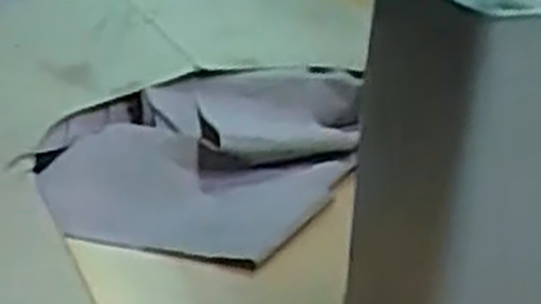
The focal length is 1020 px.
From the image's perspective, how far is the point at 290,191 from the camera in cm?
72.0

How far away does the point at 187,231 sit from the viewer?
0.660m

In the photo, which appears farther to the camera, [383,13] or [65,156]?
[65,156]

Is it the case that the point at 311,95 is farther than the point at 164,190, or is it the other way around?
the point at 311,95

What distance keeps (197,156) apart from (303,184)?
0.079 metres

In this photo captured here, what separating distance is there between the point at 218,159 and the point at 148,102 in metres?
0.066

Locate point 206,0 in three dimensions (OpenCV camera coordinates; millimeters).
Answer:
(-57, -135, 923)

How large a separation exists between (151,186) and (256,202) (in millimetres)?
73

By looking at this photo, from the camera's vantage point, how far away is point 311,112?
2.546 feet

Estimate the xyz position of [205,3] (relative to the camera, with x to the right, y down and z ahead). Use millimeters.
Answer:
(-58, -133, 919)

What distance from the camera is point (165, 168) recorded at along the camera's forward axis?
2.347 feet

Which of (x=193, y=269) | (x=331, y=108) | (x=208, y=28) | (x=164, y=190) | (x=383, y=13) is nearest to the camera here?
(x=383, y=13)

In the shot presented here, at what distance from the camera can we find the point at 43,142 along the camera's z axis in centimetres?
73.8

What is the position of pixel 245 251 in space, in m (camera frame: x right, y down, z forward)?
(-0.016, 0.063, 0.647)

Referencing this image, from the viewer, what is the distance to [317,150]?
0.761 m

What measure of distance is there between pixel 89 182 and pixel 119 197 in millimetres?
26

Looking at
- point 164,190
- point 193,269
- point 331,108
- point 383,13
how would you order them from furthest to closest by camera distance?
point 331,108
point 164,190
point 193,269
point 383,13

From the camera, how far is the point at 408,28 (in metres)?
0.484

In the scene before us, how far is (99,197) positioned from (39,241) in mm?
55

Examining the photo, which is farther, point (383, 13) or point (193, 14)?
point (193, 14)

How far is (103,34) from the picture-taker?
831 mm

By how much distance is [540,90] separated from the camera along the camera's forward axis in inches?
17.08

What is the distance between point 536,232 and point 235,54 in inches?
19.39
